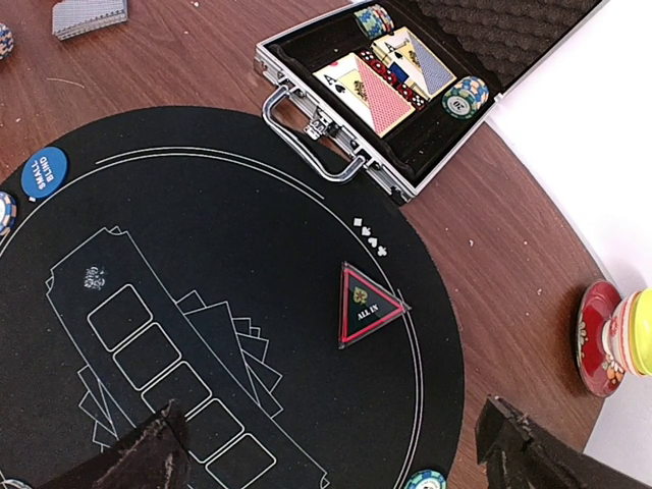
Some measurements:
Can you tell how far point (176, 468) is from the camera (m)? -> 0.080 metres from the camera.
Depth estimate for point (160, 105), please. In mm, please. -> Close to 275 millimetres.
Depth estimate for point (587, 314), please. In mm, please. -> 353 millimetres or so.
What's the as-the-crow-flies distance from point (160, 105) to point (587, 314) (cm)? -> That's roughly 53.9 centimetres.
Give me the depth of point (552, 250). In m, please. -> The depth is 0.371 metres.
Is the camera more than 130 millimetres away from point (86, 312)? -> Yes.
